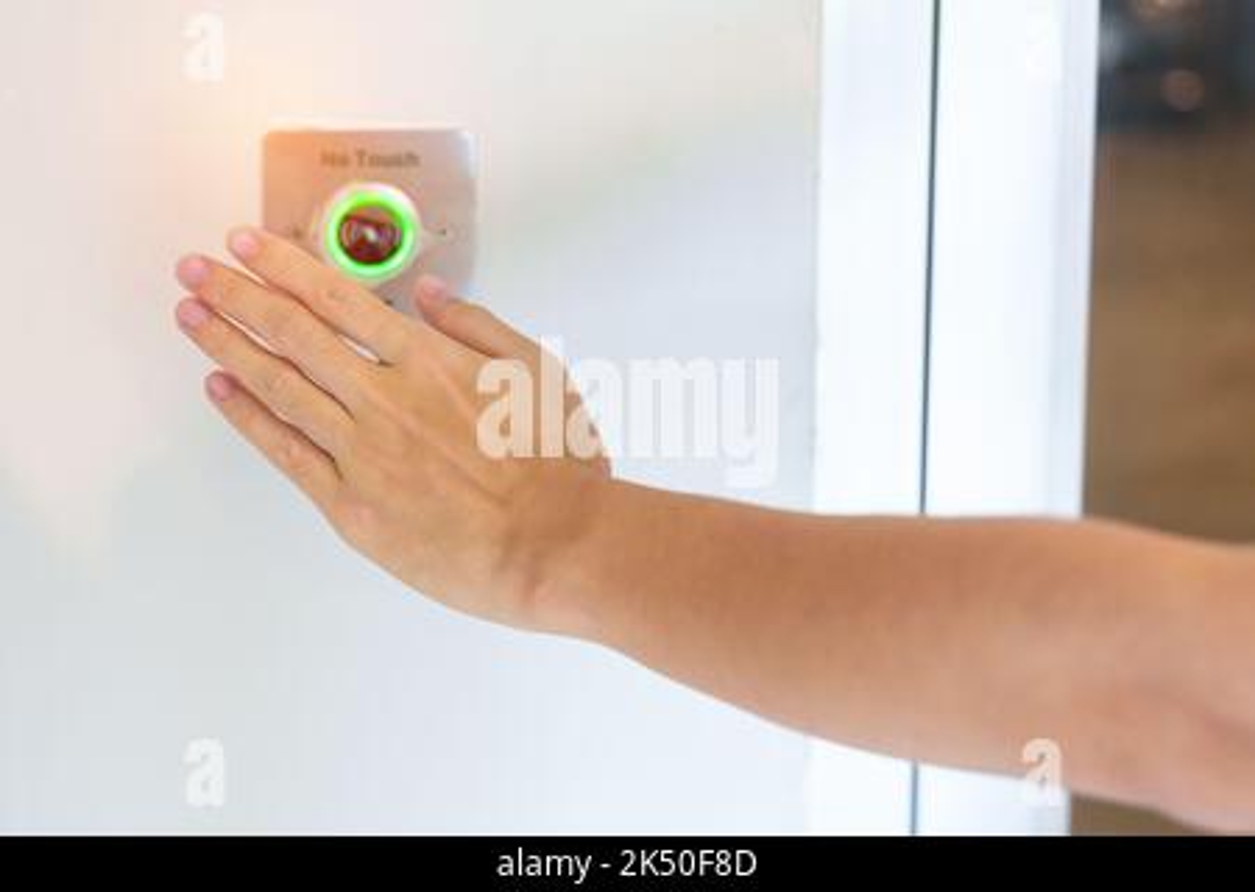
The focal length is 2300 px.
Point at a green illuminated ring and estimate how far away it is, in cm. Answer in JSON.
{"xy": [372, 202], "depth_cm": 88.0}
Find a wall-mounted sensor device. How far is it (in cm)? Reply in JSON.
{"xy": [377, 204], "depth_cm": 88.1}
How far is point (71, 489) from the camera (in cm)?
91.5
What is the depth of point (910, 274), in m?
0.930
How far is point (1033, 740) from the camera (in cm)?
75.0
